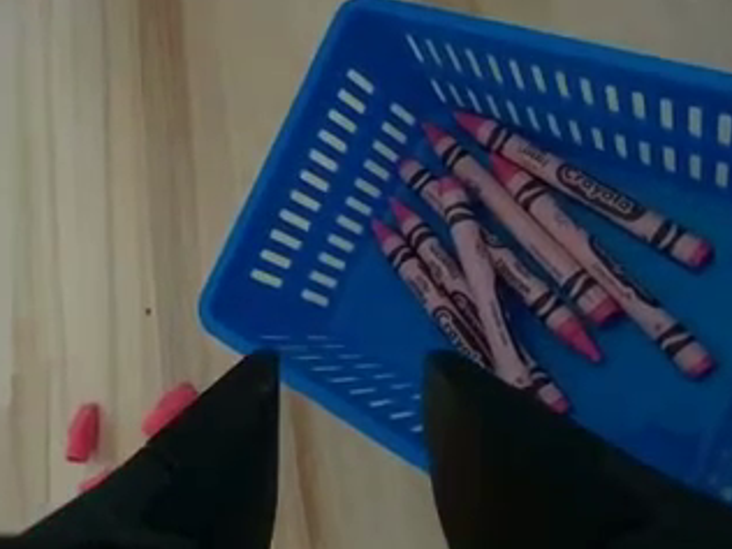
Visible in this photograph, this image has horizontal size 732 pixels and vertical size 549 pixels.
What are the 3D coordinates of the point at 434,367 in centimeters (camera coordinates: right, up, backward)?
(0.9, -1.2, -10.3)

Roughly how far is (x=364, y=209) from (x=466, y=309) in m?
0.05

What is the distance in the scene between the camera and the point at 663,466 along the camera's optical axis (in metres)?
0.21

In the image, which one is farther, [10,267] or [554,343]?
[10,267]

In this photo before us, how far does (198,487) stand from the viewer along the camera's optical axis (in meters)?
0.07

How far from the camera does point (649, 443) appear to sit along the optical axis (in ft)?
0.71

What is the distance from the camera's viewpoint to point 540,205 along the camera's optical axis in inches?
9.31

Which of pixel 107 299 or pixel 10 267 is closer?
pixel 107 299

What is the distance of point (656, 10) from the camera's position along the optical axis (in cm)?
24.5

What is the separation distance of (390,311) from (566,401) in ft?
0.21

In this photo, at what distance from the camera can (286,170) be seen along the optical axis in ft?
0.76

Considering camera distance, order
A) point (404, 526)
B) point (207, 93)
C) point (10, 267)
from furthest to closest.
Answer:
point (10, 267) → point (207, 93) → point (404, 526)

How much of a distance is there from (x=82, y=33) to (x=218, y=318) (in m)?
0.23

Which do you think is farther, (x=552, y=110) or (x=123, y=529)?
(x=552, y=110)

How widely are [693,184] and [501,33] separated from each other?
7.1 cm

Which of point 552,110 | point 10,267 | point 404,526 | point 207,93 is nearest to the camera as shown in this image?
point 552,110

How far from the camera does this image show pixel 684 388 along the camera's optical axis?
0.21 metres

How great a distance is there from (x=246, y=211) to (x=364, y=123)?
5.1 centimetres

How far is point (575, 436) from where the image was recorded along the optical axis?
0.08m

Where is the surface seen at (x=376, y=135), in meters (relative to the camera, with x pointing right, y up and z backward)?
(0.003, 0.047, -0.252)

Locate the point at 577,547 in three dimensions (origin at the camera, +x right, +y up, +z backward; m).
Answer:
(0.018, -0.023, -0.066)

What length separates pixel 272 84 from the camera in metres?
0.31

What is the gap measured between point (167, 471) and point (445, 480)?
0.04 m
